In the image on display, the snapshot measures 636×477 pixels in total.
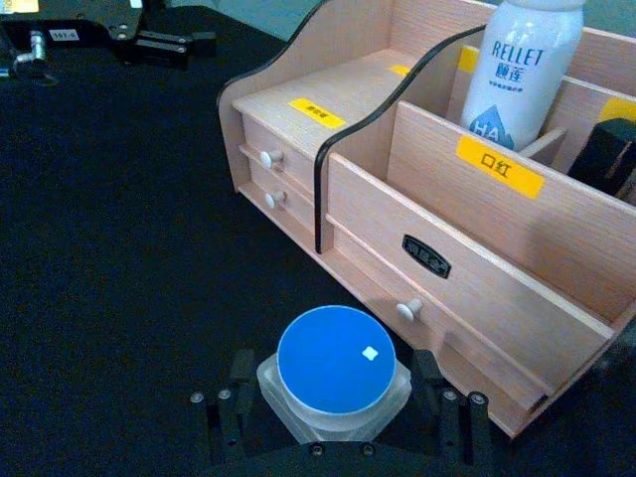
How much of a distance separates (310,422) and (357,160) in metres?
0.156

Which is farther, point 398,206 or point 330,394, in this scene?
point 398,206

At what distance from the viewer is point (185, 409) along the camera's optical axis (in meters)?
0.217

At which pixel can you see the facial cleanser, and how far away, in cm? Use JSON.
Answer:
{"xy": [522, 70], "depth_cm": 19.0}

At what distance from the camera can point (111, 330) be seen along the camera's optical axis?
0.252m

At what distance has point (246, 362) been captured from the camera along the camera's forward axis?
0.149 metres

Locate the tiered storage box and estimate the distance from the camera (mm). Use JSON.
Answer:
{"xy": [437, 199], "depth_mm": 253}

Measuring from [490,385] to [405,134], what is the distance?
0.156 meters

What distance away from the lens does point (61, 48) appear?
0.988 ft

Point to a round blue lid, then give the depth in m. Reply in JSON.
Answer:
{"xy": [337, 363], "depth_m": 0.174}

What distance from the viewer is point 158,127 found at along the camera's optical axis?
1.408 feet

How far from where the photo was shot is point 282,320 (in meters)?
0.257

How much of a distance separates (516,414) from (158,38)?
34.4cm

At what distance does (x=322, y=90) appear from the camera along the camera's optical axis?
0.303 meters

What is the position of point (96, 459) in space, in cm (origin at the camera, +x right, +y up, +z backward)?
(-11.3, -11.4, -20.0)

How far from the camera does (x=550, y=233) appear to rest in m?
0.202

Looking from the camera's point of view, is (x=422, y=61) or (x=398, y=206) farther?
(x=422, y=61)

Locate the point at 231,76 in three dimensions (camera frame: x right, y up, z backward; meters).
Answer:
(-0.114, 0.221, -0.529)

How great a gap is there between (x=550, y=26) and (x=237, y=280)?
23.1cm

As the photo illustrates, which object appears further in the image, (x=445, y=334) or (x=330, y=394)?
(x=445, y=334)
